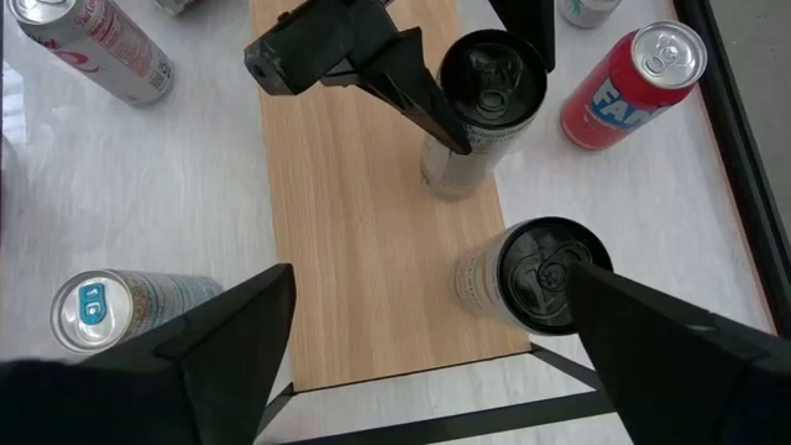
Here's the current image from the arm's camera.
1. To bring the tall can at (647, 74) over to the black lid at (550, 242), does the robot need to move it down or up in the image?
down
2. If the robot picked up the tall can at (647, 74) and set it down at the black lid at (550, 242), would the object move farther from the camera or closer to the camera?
closer
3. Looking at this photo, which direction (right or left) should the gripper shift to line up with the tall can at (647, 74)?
right
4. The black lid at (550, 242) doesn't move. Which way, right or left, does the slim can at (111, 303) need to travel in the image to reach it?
right
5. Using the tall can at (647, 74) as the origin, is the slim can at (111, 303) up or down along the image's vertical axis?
down
